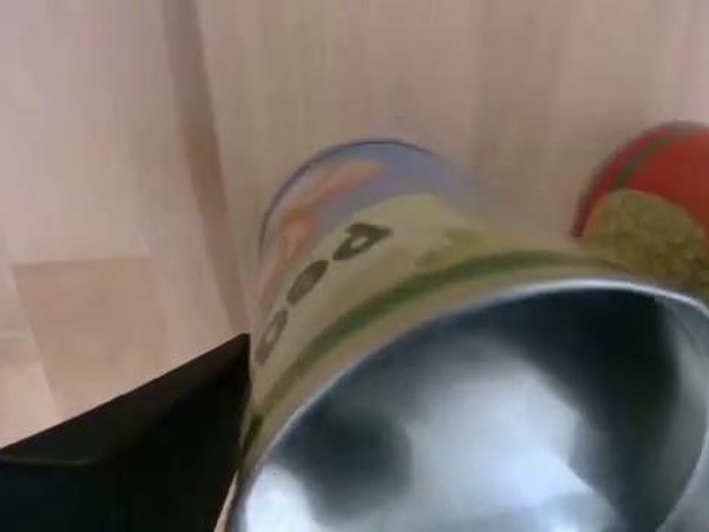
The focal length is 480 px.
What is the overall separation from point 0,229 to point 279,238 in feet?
0.422

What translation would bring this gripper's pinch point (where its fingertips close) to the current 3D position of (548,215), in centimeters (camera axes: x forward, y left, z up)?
(5.6, -5.0, 3.7)

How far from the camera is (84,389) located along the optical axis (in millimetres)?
207

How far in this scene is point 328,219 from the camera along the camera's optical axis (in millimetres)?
93

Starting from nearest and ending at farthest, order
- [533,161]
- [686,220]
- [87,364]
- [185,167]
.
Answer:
[686,220] → [533,161] → [185,167] → [87,364]

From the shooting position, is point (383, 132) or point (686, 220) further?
point (383, 132)

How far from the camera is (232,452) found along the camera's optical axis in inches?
3.72

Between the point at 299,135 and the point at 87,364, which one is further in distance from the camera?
the point at 87,364

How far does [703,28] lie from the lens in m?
0.149

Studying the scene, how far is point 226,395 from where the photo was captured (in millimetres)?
91

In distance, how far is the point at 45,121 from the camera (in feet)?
0.551

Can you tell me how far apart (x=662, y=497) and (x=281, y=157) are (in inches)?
4.85

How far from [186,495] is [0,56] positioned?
155 mm

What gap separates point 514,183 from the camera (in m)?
0.158

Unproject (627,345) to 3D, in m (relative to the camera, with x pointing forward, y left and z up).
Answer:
(0.084, -0.050, -0.015)

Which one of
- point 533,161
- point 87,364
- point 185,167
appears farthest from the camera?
point 87,364

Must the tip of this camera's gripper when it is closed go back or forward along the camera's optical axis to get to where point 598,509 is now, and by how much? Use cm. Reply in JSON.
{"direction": "back", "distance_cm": 1.9}

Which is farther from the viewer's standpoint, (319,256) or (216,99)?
(216,99)

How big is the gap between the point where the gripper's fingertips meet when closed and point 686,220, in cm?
7.2

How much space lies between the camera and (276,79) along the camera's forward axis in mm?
135

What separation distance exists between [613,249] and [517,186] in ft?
0.124

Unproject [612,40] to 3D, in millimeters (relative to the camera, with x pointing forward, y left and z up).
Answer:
(146, -82, 72)

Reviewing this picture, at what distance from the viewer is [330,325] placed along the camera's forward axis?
66 mm

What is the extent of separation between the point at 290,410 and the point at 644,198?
12.0 cm

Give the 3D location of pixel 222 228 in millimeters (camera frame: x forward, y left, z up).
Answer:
(192, 51, 15)

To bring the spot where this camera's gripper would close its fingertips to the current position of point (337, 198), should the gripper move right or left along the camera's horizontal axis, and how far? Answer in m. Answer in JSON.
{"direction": "left", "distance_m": 0.022}
